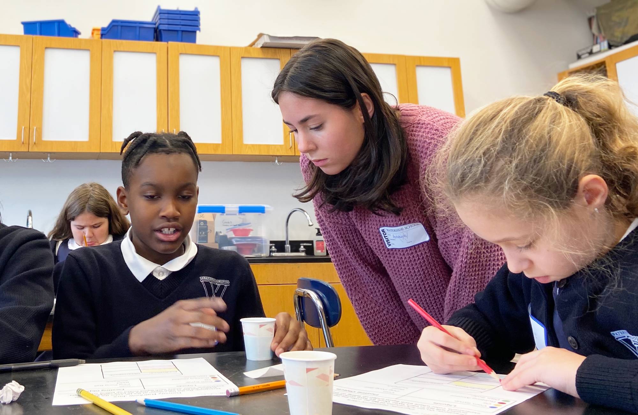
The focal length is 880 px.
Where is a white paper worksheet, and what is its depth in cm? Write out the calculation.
Position in the image: (141, 380)
Opposite edges: (55, 383), (229, 380)
Size in the image = √((229 - 55)² + (383 - 380)²) = 174 px
Real size ≈ 25.3 cm
Depth = focal length × real size / size in the image = 880 × 25.3 / 174 = 128.0 cm
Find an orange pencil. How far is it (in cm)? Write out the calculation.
Position in the image: (260, 387)
Opposite edges: (226, 393), (338, 374)
Size in the image = √((338 - 226)² + (393 - 374)²) = 114 px
Real size ≈ 15.9 cm
Depth = focal length × real size / size in the image = 880 × 15.9 / 114 = 122.7 cm
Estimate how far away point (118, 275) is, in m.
1.898
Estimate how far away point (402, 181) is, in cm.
177.2
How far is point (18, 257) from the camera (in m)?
1.667
